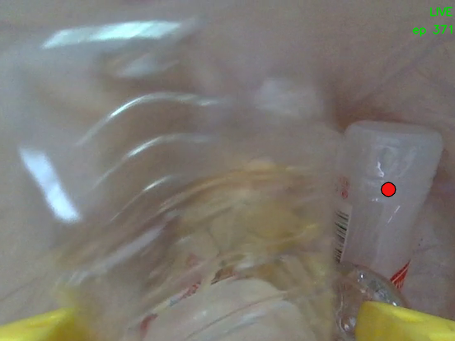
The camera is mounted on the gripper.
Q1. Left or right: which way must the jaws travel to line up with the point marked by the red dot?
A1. The answer is right.

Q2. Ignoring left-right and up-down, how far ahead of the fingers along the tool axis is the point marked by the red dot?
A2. 3.6 inches forward.

